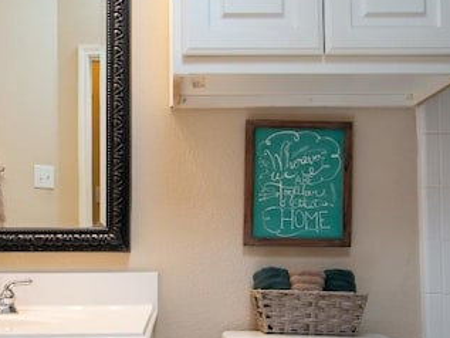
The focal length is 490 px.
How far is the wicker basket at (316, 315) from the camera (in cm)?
124.1
